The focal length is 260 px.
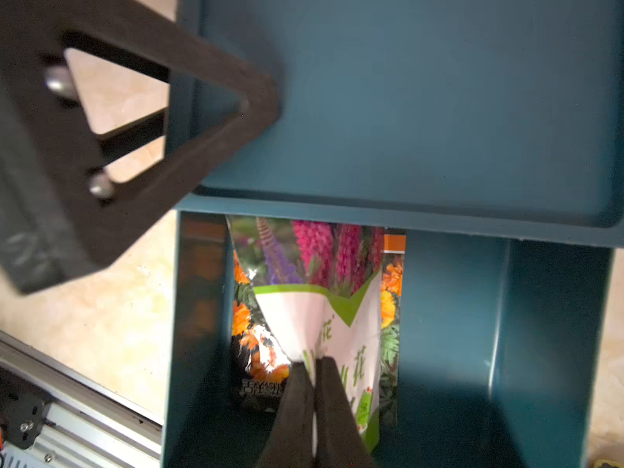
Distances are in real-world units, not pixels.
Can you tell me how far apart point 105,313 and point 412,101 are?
428mm

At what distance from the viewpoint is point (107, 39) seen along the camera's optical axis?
60mm

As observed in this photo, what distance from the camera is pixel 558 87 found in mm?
99

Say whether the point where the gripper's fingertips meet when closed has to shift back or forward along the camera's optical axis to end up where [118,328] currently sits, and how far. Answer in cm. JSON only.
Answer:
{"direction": "forward", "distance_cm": 25.3}

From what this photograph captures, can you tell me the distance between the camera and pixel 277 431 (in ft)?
0.206

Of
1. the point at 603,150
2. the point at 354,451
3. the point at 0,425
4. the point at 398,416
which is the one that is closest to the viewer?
the point at 354,451

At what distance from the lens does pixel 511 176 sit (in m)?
0.100

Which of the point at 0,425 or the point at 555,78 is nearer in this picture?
the point at 555,78

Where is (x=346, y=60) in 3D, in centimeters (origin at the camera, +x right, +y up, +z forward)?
(1.4, 6.5, 10.5)

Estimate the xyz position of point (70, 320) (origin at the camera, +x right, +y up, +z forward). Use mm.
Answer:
(-329, -110, 355)

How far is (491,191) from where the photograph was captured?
0.100 meters

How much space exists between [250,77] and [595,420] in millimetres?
470

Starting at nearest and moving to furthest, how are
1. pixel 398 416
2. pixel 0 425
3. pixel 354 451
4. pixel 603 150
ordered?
pixel 354 451
pixel 603 150
pixel 398 416
pixel 0 425

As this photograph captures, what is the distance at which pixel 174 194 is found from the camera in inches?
3.18

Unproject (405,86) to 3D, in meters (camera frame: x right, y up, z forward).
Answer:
(0.037, 0.054, 0.103)

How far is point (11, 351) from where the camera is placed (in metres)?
0.360

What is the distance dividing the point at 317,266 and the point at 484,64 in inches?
3.82

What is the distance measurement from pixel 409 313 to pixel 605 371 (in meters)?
0.304

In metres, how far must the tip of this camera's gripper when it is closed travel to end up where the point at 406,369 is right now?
0.115

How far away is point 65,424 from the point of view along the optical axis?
342 mm

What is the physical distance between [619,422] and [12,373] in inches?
29.32

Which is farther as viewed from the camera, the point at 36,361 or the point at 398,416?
the point at 36,361

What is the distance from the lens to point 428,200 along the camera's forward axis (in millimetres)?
101

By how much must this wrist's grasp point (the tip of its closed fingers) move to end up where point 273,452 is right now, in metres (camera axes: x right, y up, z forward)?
(-0.008, 0.005, -0.038)

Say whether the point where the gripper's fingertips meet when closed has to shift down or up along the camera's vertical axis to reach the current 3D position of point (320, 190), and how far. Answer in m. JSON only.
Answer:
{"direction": "up", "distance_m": 0.066}

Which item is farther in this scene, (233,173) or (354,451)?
(233,173)
